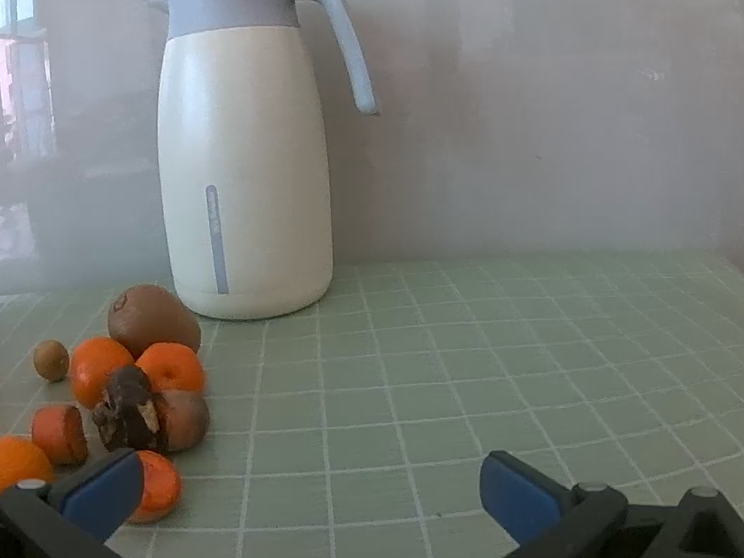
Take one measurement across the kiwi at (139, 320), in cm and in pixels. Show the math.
True span: about 5.1 cm
Endpoints: (107, 324), (194, 315)
Apparent span = sqrt((194 - 107)^2 + (324 - 315)^2) = 87 px
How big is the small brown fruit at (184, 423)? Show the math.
True span: about 2.7 cm
Endpoints: (178, 390), (189, 447)
Apparent span = sqrt((189 - 178)^2 + (447 - 390)^2) = 58 px
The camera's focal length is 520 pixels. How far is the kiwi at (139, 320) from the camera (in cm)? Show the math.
Depth = focal length * true span / apparent span = 520 * 5.1 / 87 = 30.5 cm
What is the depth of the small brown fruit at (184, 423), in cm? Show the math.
Depth = focal length * true span / apparent span = 520 * 2.7 / 58 = 24.2 cm
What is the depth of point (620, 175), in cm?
44.6
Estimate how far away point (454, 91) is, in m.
0.420
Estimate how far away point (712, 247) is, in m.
0.471
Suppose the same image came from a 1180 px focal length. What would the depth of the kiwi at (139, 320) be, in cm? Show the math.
Depth = focal length * true span / apparent span = 1180 * 5.1 / 87 = 69.2 cm
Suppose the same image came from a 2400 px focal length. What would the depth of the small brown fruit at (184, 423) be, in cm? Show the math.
Depth = focal length * true span / apparent span = 2400 * 2.7 / 58 = 111.7 cm
